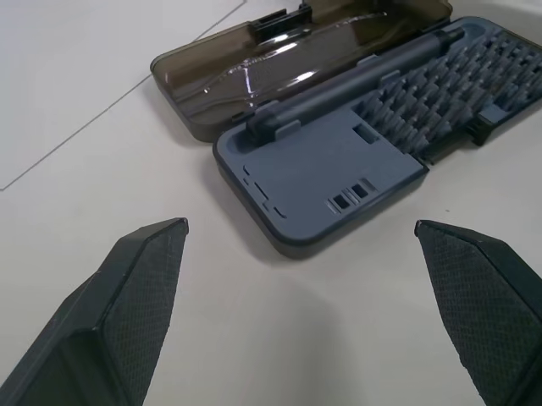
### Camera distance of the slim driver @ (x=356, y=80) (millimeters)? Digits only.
181

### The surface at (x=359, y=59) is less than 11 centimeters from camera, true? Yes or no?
No

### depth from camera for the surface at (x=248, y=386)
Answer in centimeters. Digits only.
11.8

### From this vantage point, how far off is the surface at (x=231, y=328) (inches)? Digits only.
5.1

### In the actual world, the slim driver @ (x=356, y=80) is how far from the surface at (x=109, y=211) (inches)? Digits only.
5.8

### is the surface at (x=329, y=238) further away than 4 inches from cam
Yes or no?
Yes

